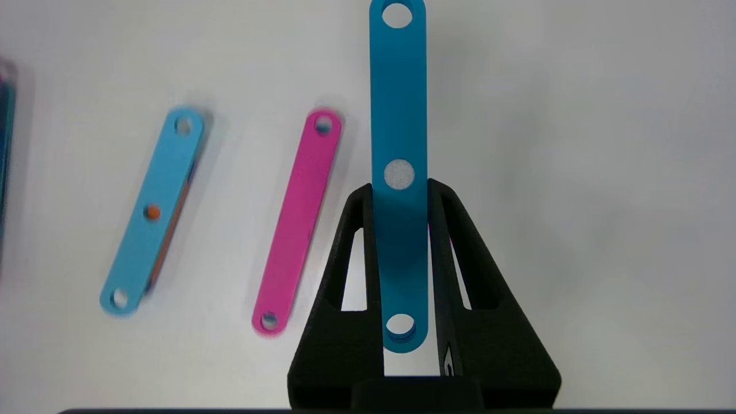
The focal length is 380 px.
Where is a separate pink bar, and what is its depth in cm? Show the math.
Pixel: (318, 145)
Edges: (265, 334), (328, 109)
Apparent size = √((328 - 265)² + (334 - 109)²) = 234 px
True size ≈ 12.8 cm
Distance from the camera = focal length · true size / apparent size = 380 · 12.8 / 234 = 20.8 cm
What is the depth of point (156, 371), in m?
0.215
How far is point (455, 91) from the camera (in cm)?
21.8
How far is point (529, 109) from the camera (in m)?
0.221
